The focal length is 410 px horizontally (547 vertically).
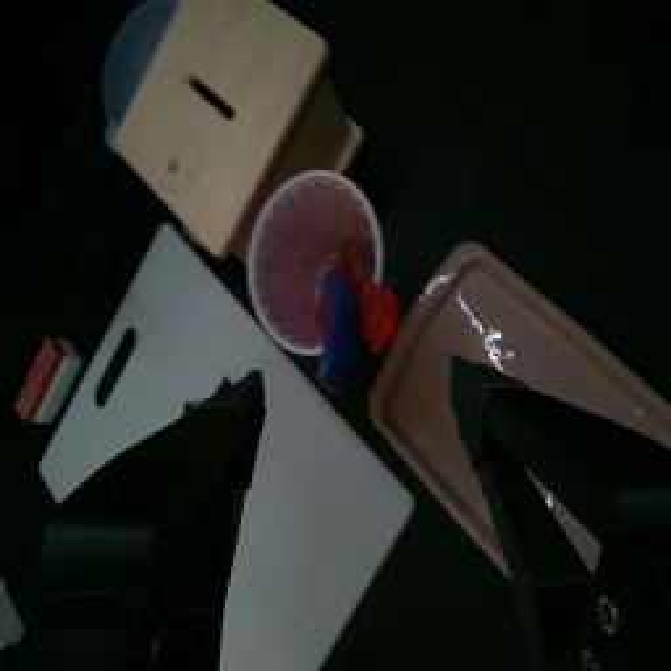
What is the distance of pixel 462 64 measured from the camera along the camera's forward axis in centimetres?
38.9

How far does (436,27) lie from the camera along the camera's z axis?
403mm

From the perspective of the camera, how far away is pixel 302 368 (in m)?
0.402

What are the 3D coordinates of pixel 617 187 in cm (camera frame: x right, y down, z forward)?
(22.9, -9.2, 33.3)

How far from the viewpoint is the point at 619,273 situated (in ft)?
1.067

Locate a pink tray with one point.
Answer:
(525,368)

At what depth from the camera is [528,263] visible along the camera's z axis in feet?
1.145

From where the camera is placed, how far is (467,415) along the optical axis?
0.432ft

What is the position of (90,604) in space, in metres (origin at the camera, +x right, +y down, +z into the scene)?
(-0.042, 0.034, 0.069)

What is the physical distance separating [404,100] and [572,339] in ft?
0.746

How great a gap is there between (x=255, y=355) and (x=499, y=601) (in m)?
0.272

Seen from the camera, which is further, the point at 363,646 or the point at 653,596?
the point at 363,646

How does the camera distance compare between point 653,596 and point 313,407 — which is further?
point 313,407

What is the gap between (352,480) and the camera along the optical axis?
370 millimetres

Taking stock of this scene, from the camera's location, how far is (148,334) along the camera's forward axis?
463mm

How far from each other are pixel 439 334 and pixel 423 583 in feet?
0.522

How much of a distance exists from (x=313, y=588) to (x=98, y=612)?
33.0 cm
